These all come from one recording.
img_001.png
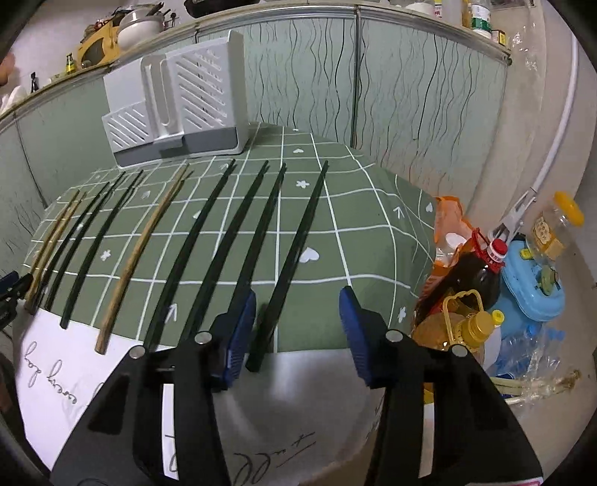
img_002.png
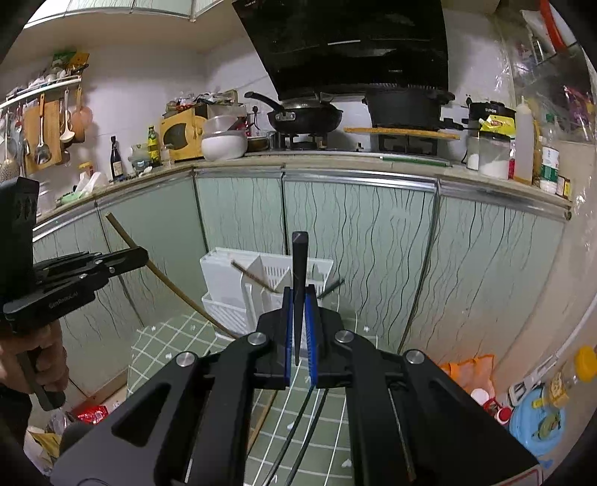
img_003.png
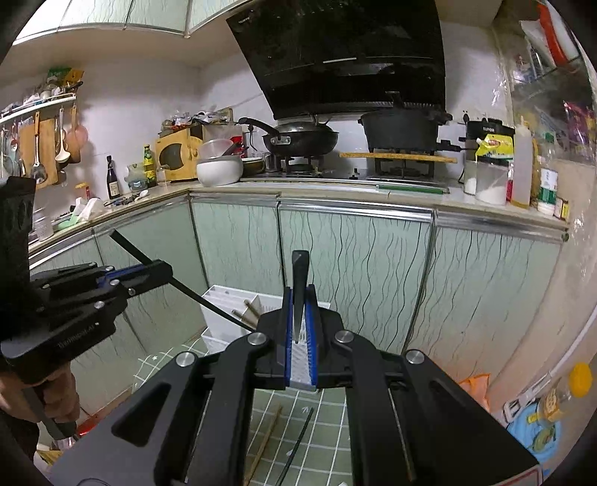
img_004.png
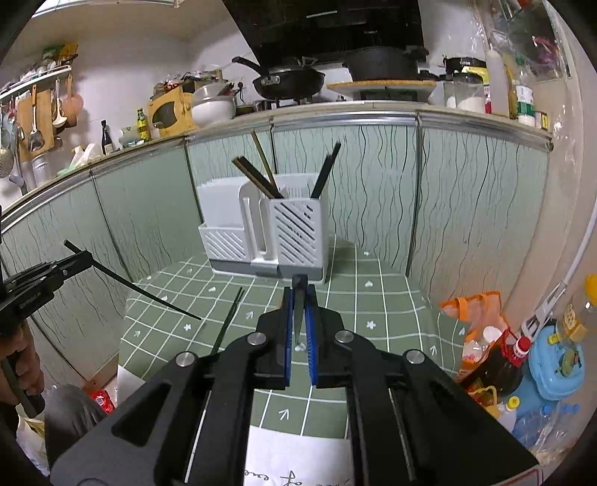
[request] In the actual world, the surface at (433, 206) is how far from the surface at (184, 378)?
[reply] about 658 mm
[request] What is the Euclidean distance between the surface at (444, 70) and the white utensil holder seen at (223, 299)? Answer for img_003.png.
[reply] about 1065 mm
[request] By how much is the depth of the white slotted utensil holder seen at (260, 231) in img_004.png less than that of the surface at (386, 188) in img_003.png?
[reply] 177 mm
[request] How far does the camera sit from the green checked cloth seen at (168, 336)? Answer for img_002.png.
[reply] about 439 mm
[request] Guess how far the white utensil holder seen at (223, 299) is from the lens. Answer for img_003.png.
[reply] about 403 mm
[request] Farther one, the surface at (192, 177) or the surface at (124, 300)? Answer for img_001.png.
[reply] the surface at (192, 177)
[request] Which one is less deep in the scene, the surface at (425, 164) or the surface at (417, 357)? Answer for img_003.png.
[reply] the surface at (417, 357)
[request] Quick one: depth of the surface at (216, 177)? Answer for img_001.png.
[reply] about 253 mm
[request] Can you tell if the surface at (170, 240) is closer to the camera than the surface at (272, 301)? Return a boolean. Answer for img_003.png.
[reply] false
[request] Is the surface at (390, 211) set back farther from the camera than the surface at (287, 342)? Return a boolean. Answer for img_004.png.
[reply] true
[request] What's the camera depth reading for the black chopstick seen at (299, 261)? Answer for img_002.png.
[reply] about 101 mm
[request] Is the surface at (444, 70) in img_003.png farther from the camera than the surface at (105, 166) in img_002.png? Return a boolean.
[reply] false
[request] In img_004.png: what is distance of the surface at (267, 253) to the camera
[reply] about 406 mm
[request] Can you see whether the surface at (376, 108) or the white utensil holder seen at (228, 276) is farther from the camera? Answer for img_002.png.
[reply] the surface at (376, 108)
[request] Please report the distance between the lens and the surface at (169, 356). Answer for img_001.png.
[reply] about 70 mm
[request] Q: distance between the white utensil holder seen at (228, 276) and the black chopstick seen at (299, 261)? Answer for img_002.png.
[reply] about 319 mm
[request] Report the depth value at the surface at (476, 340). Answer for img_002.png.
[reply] about 523 mm
